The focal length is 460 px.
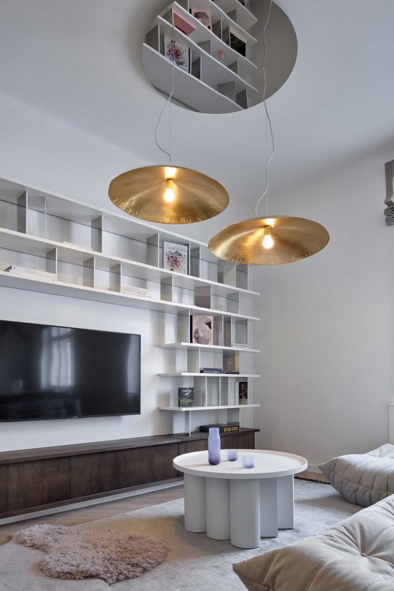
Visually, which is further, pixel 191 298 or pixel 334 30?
pixel 191 298

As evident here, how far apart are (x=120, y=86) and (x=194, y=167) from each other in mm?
1418

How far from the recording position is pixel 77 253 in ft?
11.4

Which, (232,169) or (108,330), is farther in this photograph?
(232,169)

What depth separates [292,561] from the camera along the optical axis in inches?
56.2

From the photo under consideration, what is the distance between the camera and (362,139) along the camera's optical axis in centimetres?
411

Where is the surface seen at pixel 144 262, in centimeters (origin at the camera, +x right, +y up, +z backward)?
(-49, 31, -437)

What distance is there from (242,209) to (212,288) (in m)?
1.22

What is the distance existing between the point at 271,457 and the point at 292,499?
14.3 inches

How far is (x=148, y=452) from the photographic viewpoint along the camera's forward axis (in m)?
3.72

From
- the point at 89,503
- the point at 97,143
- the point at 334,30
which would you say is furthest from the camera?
the point at 97,143

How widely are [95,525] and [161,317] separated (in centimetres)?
200

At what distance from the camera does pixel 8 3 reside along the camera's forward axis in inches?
105

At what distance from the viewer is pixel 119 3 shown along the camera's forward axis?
2.66 metres

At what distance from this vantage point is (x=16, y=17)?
2.76m

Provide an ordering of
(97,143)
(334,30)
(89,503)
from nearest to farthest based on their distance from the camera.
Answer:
(334,30) < (89,503) < (97,143)

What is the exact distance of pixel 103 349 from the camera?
3820 millimetres

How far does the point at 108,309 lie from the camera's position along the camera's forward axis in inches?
156

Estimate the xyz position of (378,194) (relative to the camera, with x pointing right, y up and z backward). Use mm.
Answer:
(1739, 968, -4434)

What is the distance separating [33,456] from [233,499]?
4.34 feet

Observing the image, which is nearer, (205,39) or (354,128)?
(205,39)

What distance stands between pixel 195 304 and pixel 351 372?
5.47 ft

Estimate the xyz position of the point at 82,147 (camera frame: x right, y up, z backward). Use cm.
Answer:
(-97, 126, -395)
